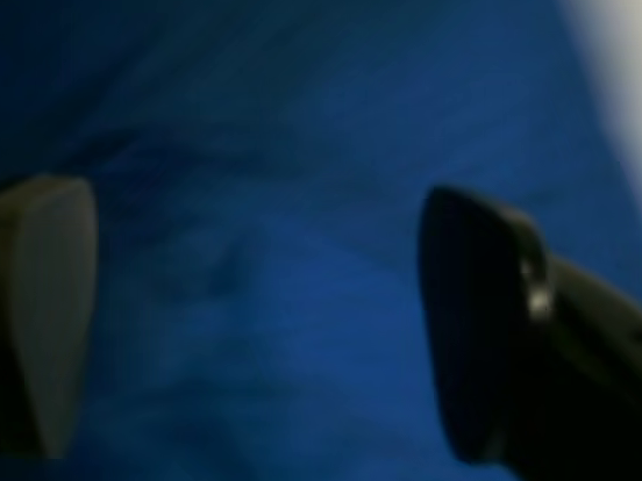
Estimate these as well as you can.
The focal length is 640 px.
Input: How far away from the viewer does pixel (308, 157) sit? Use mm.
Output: 246 mm
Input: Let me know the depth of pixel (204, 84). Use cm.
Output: 24 cm
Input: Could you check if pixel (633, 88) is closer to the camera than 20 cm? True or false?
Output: false
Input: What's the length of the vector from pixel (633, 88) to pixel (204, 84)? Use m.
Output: 0.16 m
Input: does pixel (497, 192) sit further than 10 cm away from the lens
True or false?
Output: true
